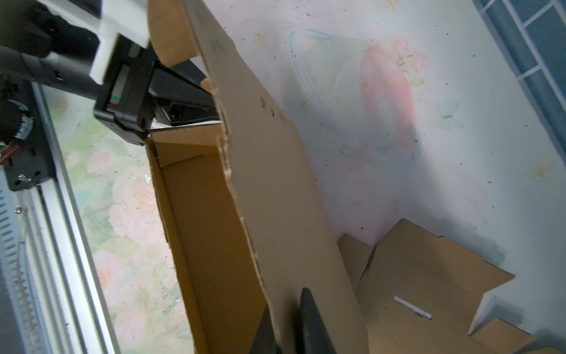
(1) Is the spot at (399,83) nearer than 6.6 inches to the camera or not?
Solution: No
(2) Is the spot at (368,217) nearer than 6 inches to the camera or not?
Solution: No
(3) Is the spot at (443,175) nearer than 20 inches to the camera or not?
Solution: Yes
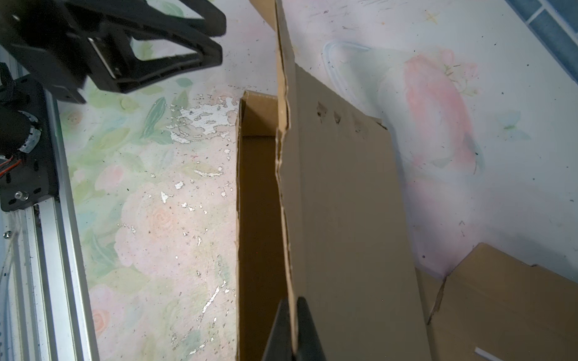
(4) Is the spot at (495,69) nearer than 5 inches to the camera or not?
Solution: No
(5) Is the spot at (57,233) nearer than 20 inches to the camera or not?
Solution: Yes
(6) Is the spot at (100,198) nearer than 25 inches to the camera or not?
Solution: Yes
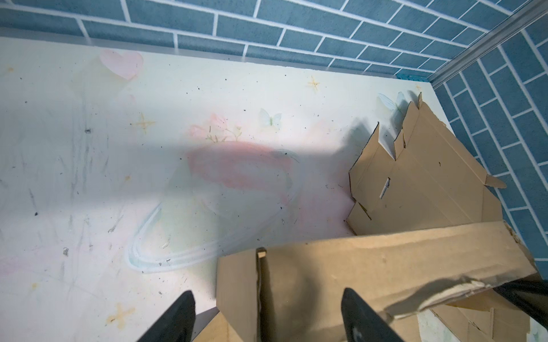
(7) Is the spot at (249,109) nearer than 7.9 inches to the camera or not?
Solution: No
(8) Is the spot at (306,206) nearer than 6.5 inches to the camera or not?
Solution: No
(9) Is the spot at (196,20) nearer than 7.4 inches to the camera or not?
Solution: No
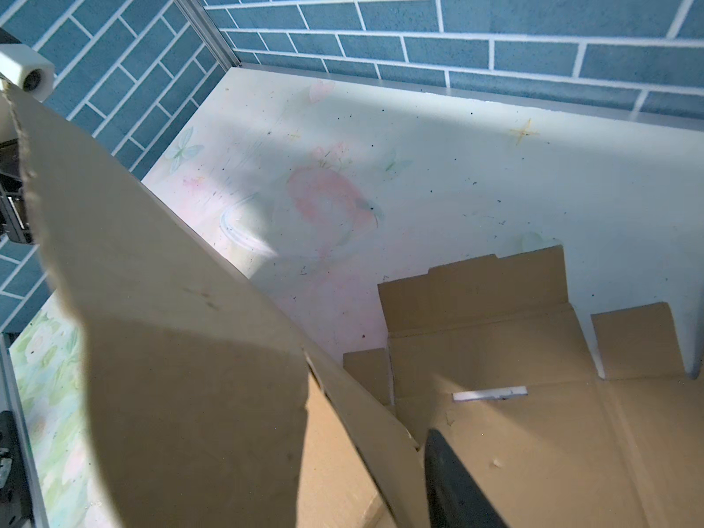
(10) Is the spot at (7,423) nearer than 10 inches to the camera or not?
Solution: No
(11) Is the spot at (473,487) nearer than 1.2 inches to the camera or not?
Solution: No
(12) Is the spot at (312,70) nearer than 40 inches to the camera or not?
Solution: Yes
